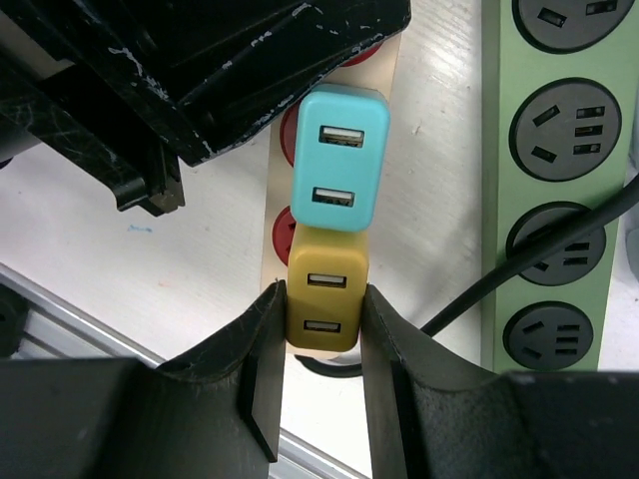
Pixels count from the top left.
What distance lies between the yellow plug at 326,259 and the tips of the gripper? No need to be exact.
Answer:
Roughly 1 in.
